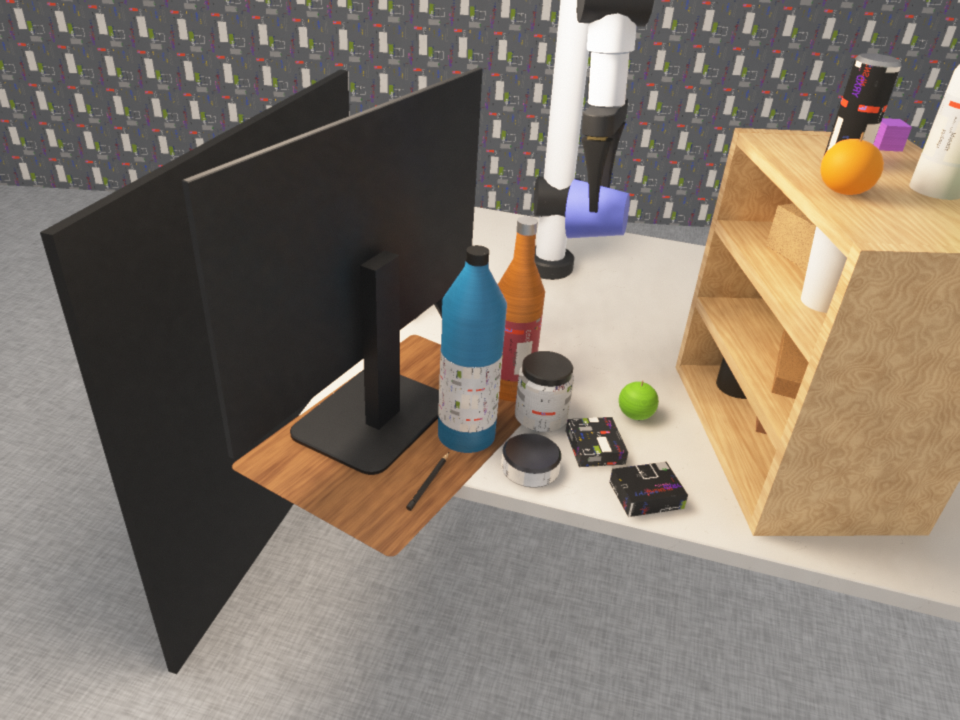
Q1. Please tell me the depth of the bottle seen at (521, 307) as seen from the camera. No need to be exact.
A1. I'd estimate 1.14 metres.

Q2. So which is further, the box seen at (596, 442) or point (568, 683)?
A2. Point (568, 683) lies farther out.

Q3. which is deeper the jar seen at (544, 391) or point (46, 285)
A3. It's point (46, 285).

Q4. Find the distance between the cup seen at (600, 220) and the camera. No need to be exact.
A4. About 1.08 metres.

Q5. What depth would a depth sensor at the camera report for point (710, 546)? No need to be exact.
A5. The depth is 1.01 metres.

Q6. I'd like the distance from the camera to point (594, 465). No need to be exact.
A6. It's roughly 1.12 metres from the lens.

Q7. What is the depth separation between point (324, 382) and point (434, 334), the farther of the two? No need to be exact.
A7. Point (434, 334) is 0.37 metres farther back.

Q8. what depth is point (441, 183) at
No need to be exact.
A8. Somewhere near 1.13 metres.

